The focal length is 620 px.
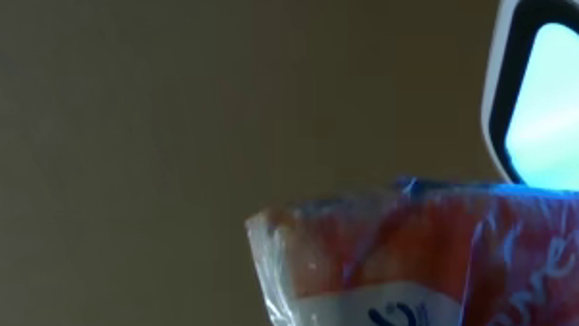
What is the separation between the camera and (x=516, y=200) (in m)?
0.083

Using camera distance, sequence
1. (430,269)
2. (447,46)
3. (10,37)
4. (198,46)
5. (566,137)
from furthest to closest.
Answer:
(447,46)
(198,46)
(10,37)
(566,137)
(430,269)

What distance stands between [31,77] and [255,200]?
130mm

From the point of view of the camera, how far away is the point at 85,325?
380 millimetres

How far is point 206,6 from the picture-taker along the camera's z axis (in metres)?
0.195

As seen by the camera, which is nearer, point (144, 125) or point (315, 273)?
point (315, 273)

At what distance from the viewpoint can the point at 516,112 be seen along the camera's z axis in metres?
0.135

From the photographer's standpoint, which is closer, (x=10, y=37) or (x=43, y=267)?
(x=10, y=37)

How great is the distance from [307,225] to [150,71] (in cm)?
15.0

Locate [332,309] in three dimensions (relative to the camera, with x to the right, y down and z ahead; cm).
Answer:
(0.5, 1.7, 7.4)

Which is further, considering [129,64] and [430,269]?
[129,64]

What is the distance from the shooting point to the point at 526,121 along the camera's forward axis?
0.439 ft

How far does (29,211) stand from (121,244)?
0.173 feet

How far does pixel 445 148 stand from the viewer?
1.024 ft

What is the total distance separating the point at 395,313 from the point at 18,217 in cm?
23.8

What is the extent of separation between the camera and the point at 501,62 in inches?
5.07

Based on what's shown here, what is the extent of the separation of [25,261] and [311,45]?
17.8 centimetres

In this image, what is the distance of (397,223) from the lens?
0.076 m

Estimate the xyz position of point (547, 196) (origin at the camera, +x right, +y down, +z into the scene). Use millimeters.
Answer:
(37, 5, 84)

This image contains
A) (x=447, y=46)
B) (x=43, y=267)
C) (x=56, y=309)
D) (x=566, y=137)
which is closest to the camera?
(x=566, y=137)

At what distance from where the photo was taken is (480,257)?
82mm

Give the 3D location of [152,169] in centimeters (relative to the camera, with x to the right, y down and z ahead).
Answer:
(-5.5, 0.3, 26.8)

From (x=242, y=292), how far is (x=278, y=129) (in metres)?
0.162
